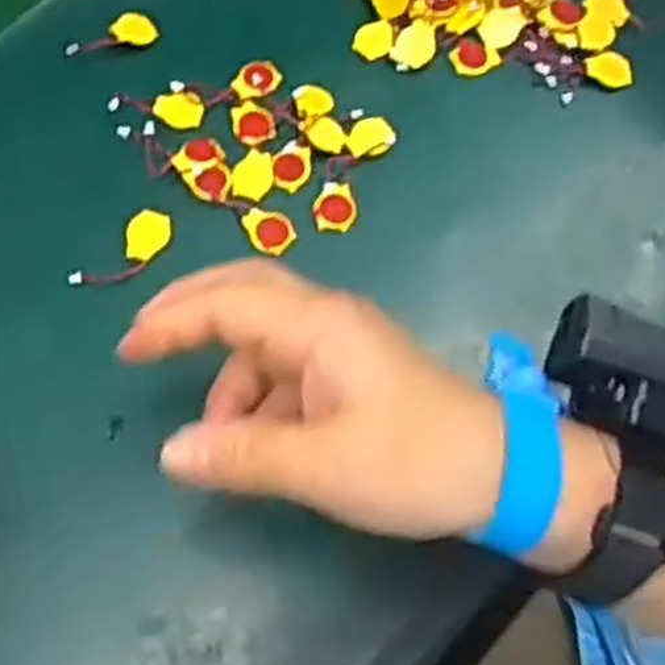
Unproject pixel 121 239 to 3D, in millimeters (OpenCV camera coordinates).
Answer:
(-99, -44, 476)

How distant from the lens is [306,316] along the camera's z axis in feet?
1.13

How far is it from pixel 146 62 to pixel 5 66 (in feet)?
0.23

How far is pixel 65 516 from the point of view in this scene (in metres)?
0.43

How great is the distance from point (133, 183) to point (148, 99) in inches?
1.92

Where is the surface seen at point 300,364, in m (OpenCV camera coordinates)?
(-0.011, 0.010, 0.345)

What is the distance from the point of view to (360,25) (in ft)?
1.75

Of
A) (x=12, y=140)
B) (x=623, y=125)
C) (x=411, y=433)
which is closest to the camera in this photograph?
(x=411, y=433)

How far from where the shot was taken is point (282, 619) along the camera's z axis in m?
0.43

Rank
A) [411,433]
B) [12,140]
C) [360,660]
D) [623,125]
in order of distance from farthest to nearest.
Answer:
[623,125] > [12,140] > [360,660] > [411,433]

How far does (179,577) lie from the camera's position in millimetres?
432

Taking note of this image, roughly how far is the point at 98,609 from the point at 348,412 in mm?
159

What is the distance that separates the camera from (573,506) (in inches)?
13.66

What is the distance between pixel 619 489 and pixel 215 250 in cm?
21.9

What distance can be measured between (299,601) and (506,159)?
9.27 inches

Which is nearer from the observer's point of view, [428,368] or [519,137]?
[428,368]

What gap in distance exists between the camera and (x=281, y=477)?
33.5 cm

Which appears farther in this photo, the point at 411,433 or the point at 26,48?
the point at 26,48

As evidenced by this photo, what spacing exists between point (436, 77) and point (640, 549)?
276mm

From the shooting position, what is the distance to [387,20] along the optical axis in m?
0.53

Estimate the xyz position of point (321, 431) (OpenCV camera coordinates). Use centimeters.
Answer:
(-0.4, 3.1, 33.6)

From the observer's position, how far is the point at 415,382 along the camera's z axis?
341 millimetres

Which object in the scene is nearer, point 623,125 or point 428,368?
point 428,368
